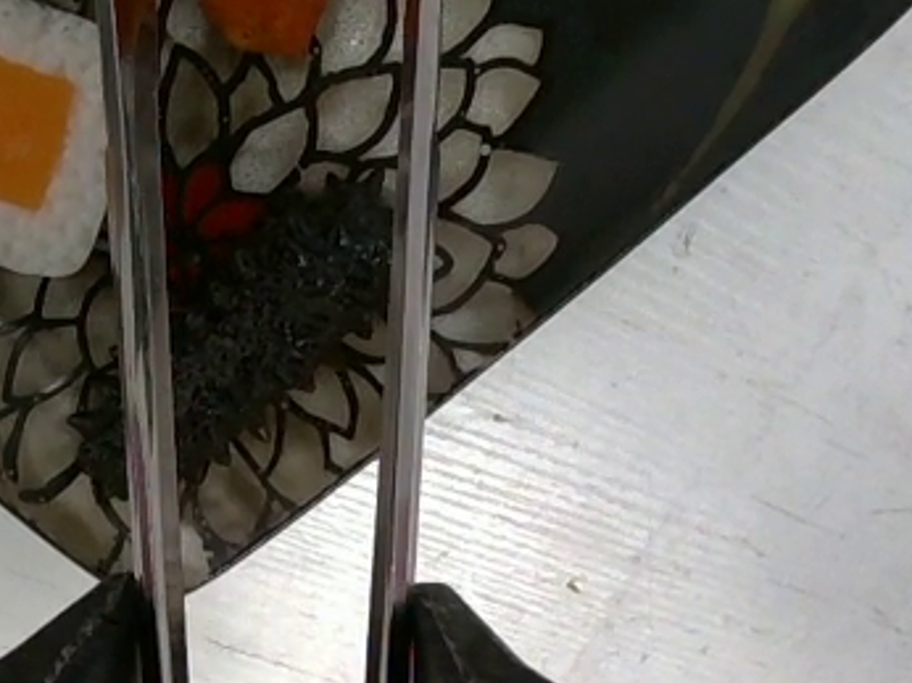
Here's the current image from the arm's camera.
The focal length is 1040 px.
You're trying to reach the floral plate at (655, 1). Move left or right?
It's right for the floral plate.
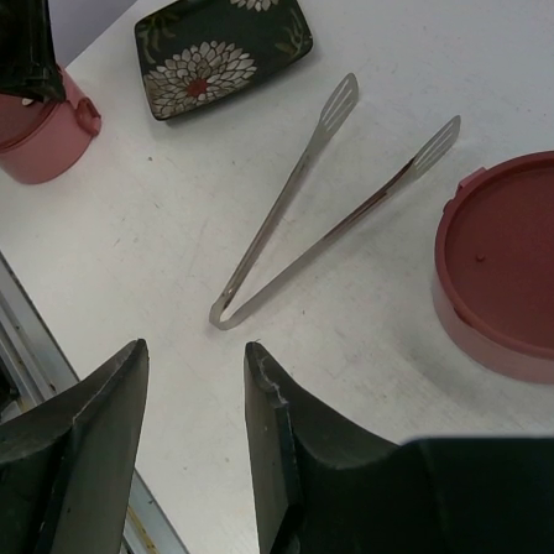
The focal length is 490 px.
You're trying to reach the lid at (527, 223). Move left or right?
It's right for the lid at (527, 223).
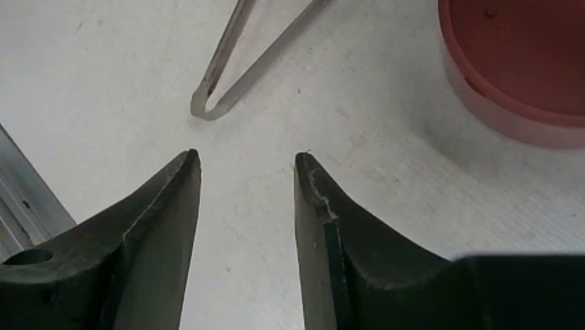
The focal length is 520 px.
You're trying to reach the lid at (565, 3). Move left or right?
It's right for the lid at (565, 3).
